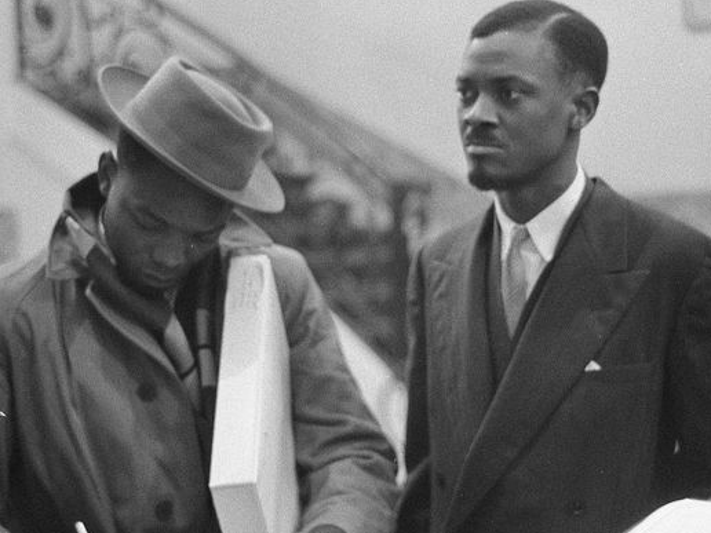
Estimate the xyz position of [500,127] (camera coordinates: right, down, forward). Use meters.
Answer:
(0.20, -0.19, 1.72)

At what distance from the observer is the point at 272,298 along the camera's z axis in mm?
1699

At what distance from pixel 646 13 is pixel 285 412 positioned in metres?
2.39

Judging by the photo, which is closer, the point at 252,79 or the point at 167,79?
the point at 167,79

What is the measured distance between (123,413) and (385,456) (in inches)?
14.5

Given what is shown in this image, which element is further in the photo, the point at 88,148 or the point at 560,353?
the point at 88,148

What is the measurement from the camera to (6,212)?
4.21 meters

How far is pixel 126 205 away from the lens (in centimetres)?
170

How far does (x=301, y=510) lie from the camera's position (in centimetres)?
171

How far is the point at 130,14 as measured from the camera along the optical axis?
5.30 metres

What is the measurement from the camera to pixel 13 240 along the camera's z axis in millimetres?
4057

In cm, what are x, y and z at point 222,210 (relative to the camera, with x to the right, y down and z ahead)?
(-18, -8, 172)

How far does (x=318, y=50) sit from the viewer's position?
17.7ft

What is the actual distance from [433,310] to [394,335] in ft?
11.5

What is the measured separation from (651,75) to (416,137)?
1589 mm

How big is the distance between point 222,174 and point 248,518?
48 cm

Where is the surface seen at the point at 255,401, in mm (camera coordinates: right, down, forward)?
(-120, 162, 1540)

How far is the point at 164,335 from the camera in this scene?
5.52 ft

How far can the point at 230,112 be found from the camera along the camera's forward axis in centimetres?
176

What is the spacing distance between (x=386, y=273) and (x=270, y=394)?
3.84m

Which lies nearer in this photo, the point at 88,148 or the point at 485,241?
the point at 485,241
